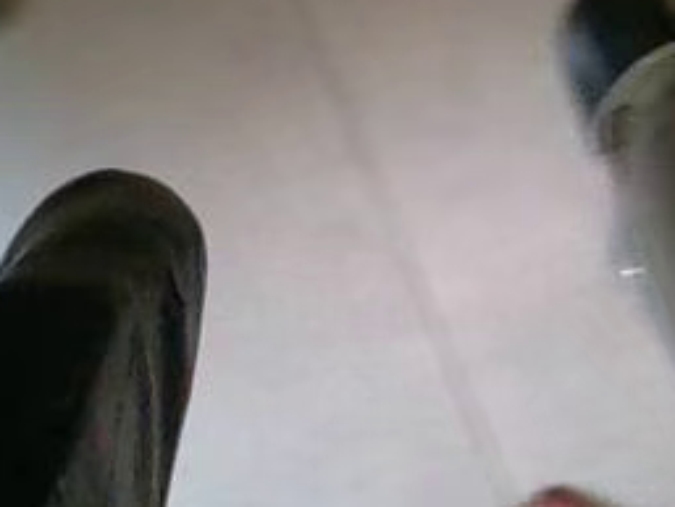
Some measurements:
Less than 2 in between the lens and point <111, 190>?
Nope.
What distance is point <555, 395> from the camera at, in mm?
659 mm from the camera.
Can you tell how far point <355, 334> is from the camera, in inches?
I'd say 25.6 in.
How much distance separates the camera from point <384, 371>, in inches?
Point <384, 371> sits about 25.9 in away.
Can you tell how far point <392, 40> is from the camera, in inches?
Roughly 22.5 in.
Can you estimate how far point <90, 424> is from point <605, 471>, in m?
0.651 m
